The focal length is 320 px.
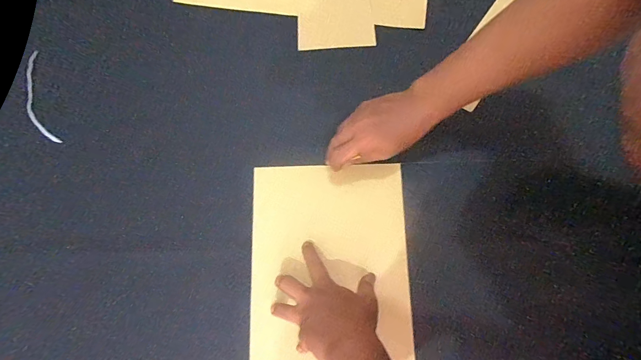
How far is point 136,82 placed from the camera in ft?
1.86

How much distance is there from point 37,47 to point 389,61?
55.5 cm

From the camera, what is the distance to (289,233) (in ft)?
1.54

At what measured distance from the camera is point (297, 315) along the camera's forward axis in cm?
38.4

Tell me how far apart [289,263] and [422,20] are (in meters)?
0.44

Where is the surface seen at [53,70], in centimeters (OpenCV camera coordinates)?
(-42.3, -17.3, 51.4)

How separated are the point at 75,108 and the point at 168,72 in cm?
15.7

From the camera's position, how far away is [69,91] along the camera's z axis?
52.5 cm

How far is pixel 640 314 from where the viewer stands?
33.7cm

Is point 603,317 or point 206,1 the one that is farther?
point 206,1

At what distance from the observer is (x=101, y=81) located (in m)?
0.55

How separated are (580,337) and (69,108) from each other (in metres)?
0.77

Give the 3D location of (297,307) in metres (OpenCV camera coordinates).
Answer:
(-0.028, 0.153, 0.390)

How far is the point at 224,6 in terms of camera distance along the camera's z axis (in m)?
0.55

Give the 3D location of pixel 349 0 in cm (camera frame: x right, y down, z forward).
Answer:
(4.9, -30.3, 54.7)

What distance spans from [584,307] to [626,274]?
5.5cm

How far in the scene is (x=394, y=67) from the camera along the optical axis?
543mm

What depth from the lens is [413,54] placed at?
21.04 inches

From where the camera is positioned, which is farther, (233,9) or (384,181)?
(233,9)

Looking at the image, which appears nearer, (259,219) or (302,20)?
(259,219)

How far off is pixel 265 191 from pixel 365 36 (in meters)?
0.30
